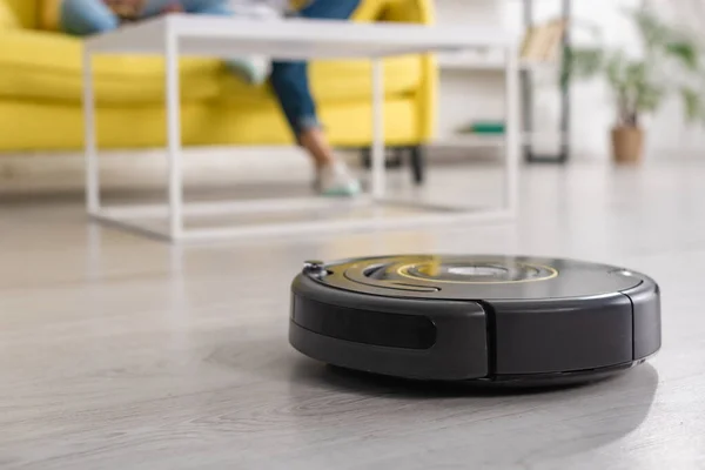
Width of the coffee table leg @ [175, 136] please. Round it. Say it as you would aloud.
two centimetres
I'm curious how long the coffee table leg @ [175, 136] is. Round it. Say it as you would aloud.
forty centimetres
